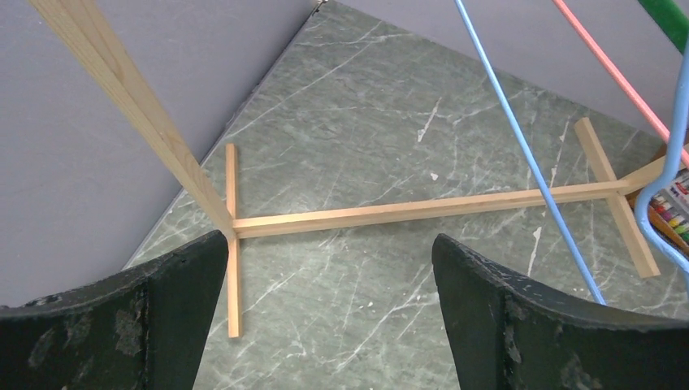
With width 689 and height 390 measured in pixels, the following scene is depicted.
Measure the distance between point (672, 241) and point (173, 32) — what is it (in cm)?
76.6

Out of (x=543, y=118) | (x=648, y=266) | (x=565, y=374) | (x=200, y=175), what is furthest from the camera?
(x=543, y=118)

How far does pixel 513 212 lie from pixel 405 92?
0.27 meters

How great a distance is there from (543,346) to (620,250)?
60.5 centimetres

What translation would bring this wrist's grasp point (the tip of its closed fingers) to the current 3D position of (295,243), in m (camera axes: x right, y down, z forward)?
(-0.062, 0.047, 0.346)

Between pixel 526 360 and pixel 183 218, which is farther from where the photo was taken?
pixel 183 218

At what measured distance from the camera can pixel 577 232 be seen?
1.763 feet

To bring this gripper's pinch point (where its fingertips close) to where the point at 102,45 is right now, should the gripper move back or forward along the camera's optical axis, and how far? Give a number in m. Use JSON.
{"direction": "forward", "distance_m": 0.020}

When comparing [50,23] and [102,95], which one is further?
[102,95]

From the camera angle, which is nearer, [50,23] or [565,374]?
[565,374]

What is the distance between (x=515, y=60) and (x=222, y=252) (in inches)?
26.13

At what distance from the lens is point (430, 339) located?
1.511ft

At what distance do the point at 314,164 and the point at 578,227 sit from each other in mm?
424

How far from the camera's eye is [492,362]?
0.294ft

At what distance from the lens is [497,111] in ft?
2.01

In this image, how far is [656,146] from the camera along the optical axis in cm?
61.2

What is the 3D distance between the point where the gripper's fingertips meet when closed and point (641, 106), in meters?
0.20

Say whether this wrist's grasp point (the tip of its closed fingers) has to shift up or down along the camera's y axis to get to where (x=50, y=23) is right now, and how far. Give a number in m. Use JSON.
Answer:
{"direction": "up", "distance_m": 0.091}

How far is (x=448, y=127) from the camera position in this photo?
59.2cm

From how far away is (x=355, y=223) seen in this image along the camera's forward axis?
0.49 metres

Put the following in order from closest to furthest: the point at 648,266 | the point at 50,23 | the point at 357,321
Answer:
the point at 50,23 → the point at 357,321 → the point at 648,266

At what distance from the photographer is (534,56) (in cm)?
60.8

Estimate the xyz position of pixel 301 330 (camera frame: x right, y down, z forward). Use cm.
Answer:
(-5.4, 17.2, 45.3)

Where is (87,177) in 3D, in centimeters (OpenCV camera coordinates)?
(-27.6, -2.1, 37.4)

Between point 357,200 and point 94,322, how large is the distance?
0.46 meters

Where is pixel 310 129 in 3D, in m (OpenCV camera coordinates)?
(-0.053, -0.110, 0.569)

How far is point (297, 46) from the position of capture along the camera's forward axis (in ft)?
2.08
